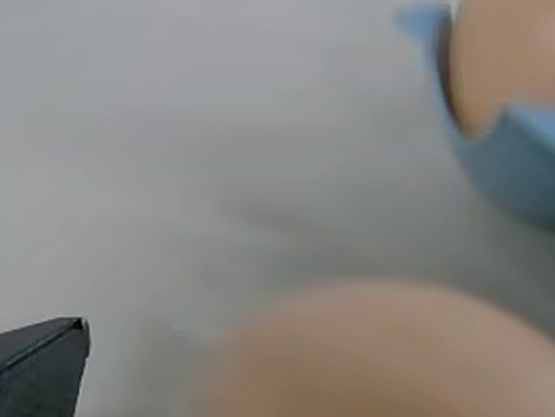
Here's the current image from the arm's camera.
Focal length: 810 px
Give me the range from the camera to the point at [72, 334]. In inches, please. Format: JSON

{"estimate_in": 3.7}

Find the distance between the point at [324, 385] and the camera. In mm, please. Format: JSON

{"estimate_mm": 74}

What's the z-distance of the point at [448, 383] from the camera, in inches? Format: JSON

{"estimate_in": 2.8}

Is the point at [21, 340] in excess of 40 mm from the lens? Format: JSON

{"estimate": true}

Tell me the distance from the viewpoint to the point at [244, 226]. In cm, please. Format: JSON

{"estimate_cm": 14.4}

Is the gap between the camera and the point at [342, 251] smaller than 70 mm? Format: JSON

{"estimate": false}

